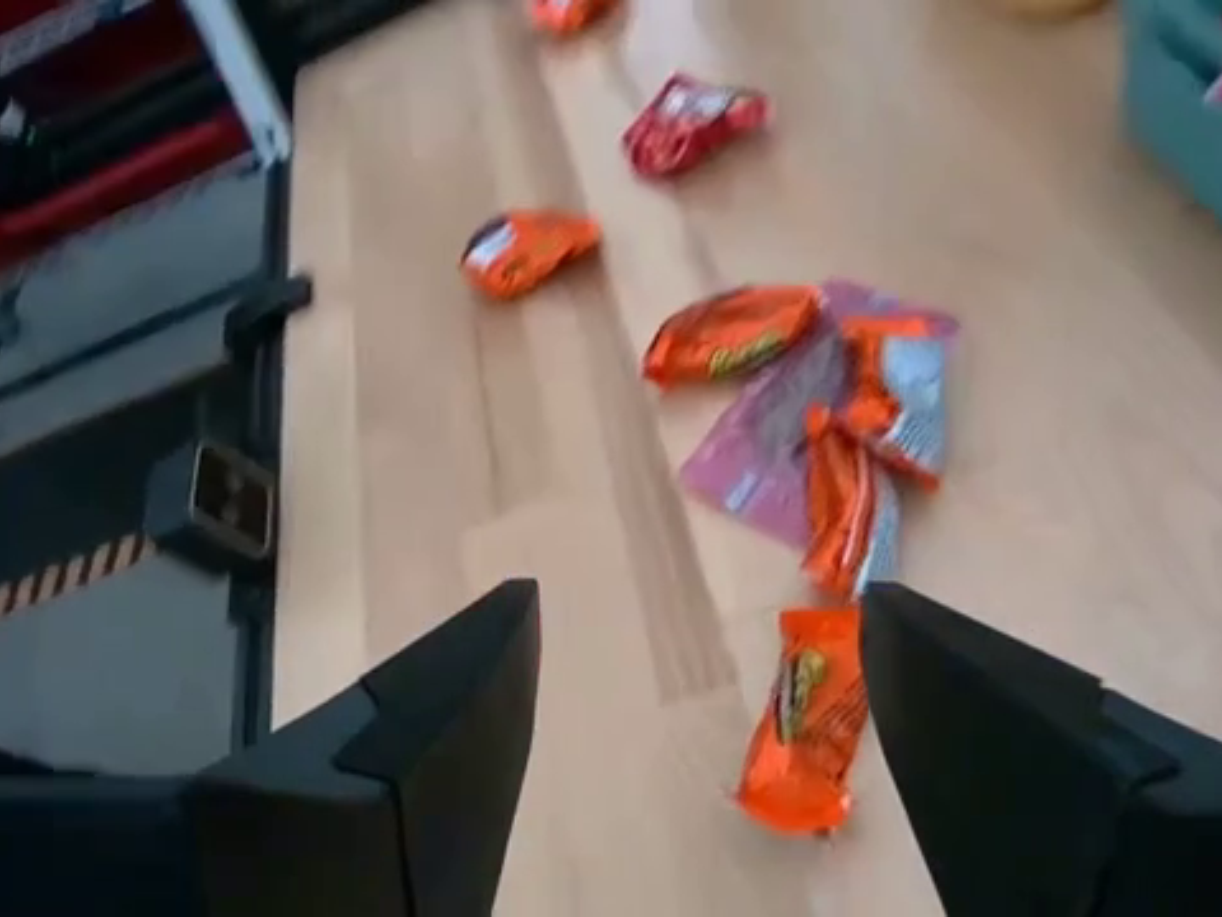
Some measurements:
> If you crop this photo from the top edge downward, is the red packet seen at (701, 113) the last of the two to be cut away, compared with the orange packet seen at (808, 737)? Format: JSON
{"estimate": "no"}
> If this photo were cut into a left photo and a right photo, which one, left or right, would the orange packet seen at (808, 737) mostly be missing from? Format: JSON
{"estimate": "left"}
